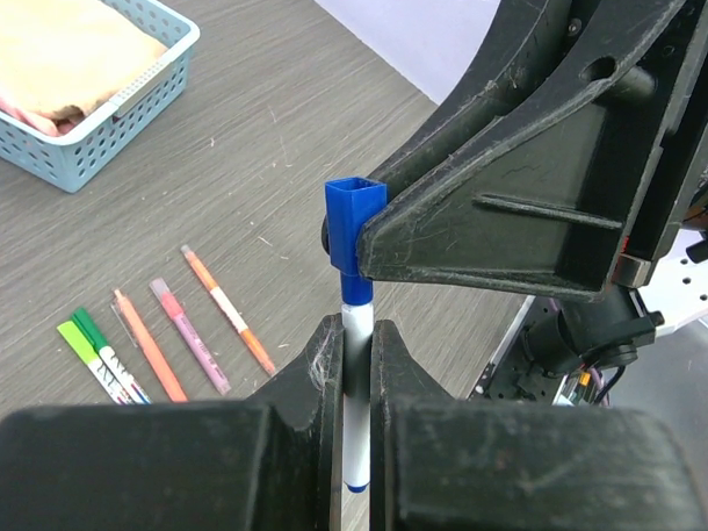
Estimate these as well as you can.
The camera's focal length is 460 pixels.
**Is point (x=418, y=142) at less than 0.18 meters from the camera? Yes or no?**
yes

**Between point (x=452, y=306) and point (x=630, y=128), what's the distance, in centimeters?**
around 40.1 centimeters

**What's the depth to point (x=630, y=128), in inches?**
around 5.1 inches

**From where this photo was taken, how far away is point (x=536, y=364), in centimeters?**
around 49.9 centimeters

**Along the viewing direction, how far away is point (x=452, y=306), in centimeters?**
around 51.9 centimeters

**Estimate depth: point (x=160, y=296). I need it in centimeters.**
around 40.5 centimeters

